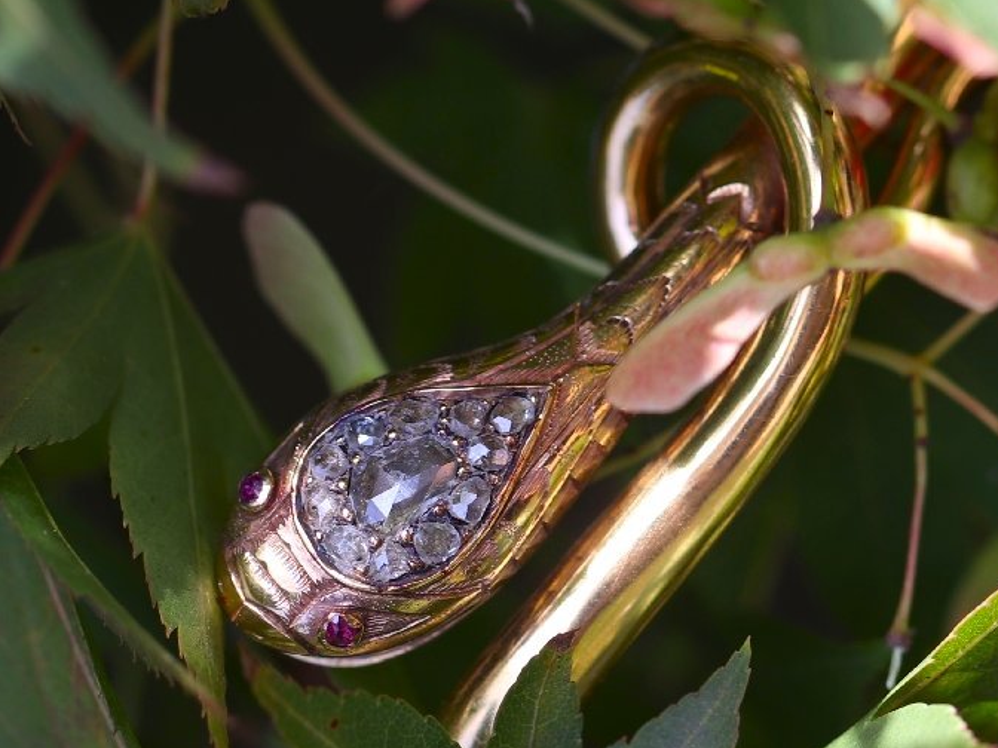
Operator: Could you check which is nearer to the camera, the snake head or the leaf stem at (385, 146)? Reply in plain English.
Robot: The snake head is in front.
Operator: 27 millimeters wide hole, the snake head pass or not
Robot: Yes
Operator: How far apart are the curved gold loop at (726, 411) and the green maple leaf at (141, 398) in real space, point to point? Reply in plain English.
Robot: Close to 34 millimeters.
